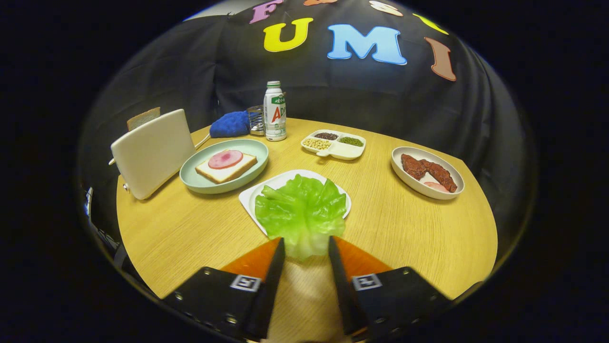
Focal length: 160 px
* **closer: the surface at [309, 99] or the surface at [351, 191]:** surface at [351, 191]
* **closer: the surface at [246, 87] or the surface at [253, 178]:** surface at [253, 178]
* **closer: the surface at [405, 167] or the surface at [390, 105]:** surface at [405, 167]
* **distance camera to the surface at [230, 198] (millimetres):** 250
* **d(the surface at [309, 99], the surface at [246, 87]) (millimetres):** 442
* **3D dist the surface at [390, 105] to the surface at [351, 191] (millimetres):** 532
